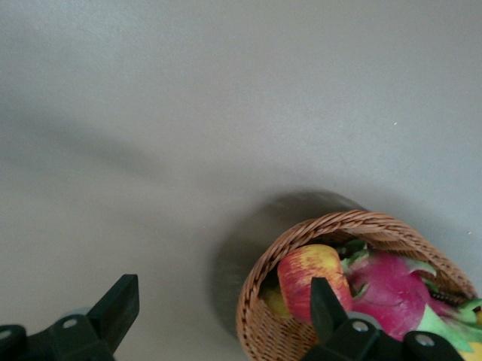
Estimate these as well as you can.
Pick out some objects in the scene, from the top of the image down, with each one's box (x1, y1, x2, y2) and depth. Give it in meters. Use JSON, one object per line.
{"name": "brown wicker basket", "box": [236, 211, 477, 361], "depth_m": 0.355}
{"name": "red yellow apple", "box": [277, 244, 352, 323], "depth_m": 0.265}
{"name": "pink dragon fruit", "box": [343, 249, 482, 355], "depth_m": 0.292}
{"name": "yellow fruit", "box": [260, 284, 292, 318], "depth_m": 0.327}

